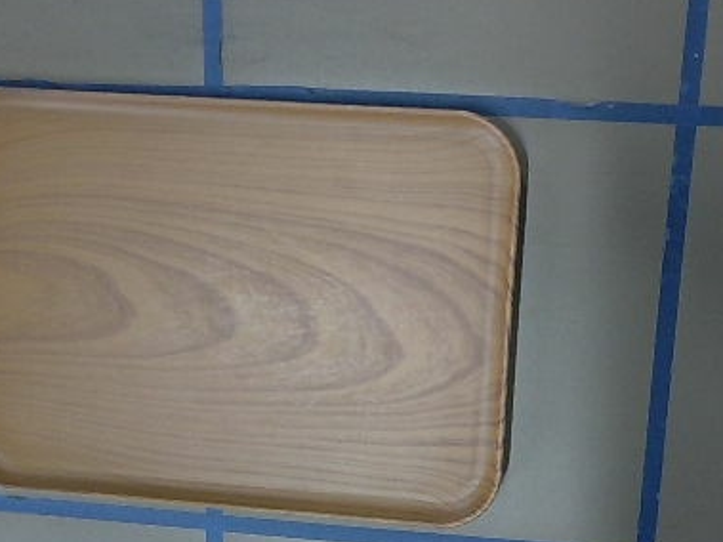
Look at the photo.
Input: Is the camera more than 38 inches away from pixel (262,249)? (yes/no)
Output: no
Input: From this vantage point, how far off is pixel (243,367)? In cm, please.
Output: It's about 50.0 centimetres away.
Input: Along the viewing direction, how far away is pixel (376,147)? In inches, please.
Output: Its depth is about 18.3 inches.
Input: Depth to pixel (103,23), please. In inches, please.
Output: It's roughly 19.0 inches from the lens.
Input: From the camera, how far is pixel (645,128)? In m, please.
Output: That's 0.439 metres.
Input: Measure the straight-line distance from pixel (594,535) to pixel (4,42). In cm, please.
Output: ~41.7 centimetres
